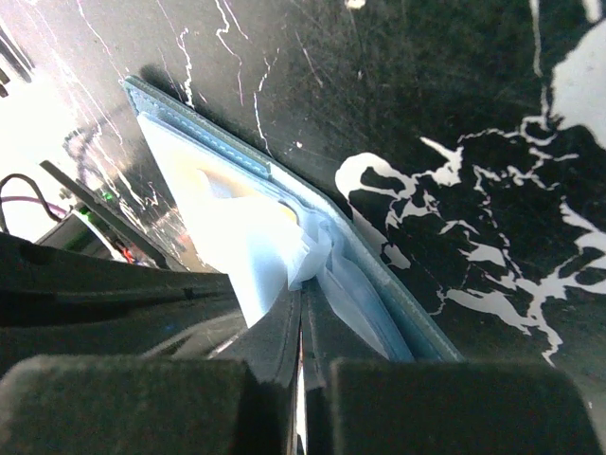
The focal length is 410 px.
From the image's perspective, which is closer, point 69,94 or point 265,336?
point 265,336

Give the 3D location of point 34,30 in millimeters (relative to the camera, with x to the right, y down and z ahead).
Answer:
(-105, -77, 160)

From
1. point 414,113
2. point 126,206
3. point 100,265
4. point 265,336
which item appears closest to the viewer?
point 414,113

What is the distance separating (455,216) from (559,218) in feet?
0.060

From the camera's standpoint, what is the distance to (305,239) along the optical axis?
113 mm

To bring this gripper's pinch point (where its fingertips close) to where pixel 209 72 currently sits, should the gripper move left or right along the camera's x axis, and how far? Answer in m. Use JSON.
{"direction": "left", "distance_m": 0.022}

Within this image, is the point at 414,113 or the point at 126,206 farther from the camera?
the point at 126,206

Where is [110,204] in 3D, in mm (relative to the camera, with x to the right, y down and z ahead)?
(-158, -19, 338)

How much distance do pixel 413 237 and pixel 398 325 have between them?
0.086 feet

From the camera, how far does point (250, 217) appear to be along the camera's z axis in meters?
0.130

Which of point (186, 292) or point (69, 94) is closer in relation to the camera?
point (186, 292)

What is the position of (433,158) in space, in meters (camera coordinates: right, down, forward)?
(0.022, -0.012, 0.071)

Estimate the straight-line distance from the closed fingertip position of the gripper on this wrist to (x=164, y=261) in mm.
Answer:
259

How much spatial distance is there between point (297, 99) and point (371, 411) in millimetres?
67

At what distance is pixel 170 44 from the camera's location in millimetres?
101

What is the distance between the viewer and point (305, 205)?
109 mm

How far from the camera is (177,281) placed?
0.132m

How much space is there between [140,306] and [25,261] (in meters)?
0.031

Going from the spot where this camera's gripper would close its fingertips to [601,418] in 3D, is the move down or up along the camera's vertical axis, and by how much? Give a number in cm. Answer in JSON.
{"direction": "down", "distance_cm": 2.3}

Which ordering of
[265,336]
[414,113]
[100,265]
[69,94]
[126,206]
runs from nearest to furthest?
[414,113] < [265,336] < [100,265] < [69,94] < [126,206]

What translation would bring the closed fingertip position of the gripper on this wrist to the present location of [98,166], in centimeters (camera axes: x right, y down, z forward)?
(-13.0, -6.0, 11.3)

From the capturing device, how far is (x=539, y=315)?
0.264ft

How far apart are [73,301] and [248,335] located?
0.048 metres

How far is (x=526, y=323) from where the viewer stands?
0.278 ft

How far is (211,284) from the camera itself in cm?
14.1

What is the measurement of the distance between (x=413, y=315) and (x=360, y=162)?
0.041 m

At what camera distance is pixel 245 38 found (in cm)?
8.1
